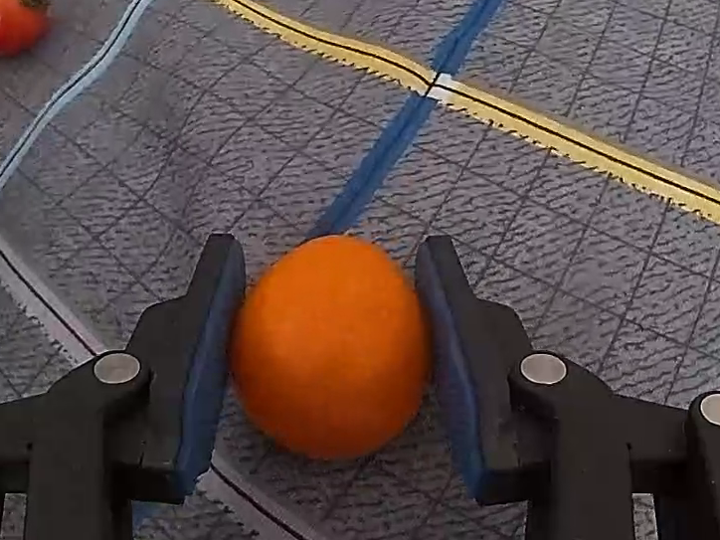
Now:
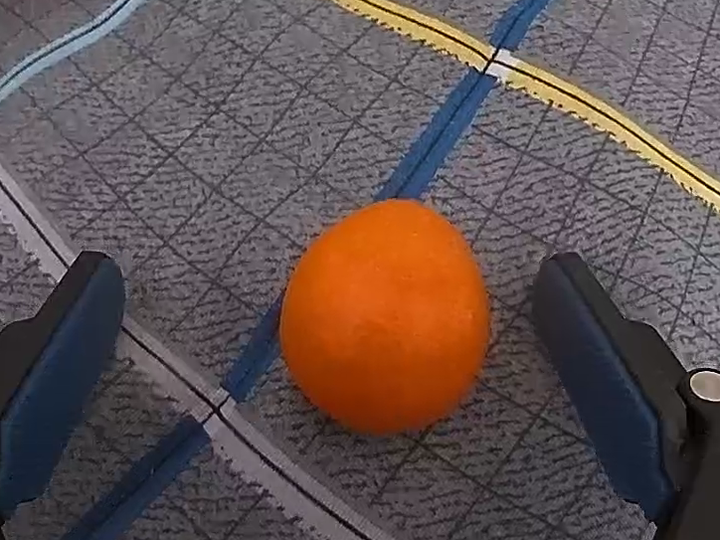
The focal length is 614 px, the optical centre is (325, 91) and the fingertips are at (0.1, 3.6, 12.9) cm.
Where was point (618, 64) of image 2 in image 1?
[562, 71]
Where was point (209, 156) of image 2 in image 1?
[171, 193]
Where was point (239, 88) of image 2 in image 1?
[189, 119]
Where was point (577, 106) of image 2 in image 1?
[517, 125]
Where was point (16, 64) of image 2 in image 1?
[6, 136]
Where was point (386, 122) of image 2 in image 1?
[329, 151]
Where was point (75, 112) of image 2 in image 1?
[54, 168]
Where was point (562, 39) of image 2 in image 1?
[503, 56]
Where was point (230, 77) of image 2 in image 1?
[183, 111]
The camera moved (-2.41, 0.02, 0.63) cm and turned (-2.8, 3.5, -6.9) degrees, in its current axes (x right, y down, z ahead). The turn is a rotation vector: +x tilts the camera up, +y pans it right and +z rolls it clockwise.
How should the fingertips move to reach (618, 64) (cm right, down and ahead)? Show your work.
Match in image 1: (562, 71)
Lens distortion: too large to triangulate
Depth ≈ 15.6 cm
Right of the camera ≈ 8.1 cm
Down from the camera ≈ -0.8 cm
Offset = (right, down, depth) − fingertips = (8.1, -0.8, 15.6) − (0.1, 3.6, 12.9) = (8.0, -4.4, 2.7) cm
Is that point where the fingertips would close? no
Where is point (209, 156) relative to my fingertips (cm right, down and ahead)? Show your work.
Match in image 1: (171, 193)
Lens distortion: small
Without the rotation = (171, 193) rotated by (2.8, -3.5, 6.9) degrees = (122, 142)
Disparity in x = 122 − 209 = -87 px
Pixels from centre = 122 − 325 = -203 px
Depth = (focal length × move right − pixels from centre × move ahead) ÷ disparity = (614 × (-2.41) − (-203) × 0.63) ÷ (-87) = (-1479.74 − (-127.89)) ÷ (-87) = -1351.85 ÷ (-87) = 15.5 cm
Right of the camera = (x − centre x) × depth ÷ focal length = (209 − 325) × 15.5 ÷ 614 = -2.9 cm
Down from the camera = (y − centre y) × depth ÷ focal length = (156 − 91) × 15.5 ÷ 614 = 1.6 cm
Offset = (right, down, depth) − fingertips = (-2.9, 1.6, 15.5) − (0.1, 3.6, 12.9) = (-3.0, -2.0, 2.6) cm
Is that point where the fingertips would close? no
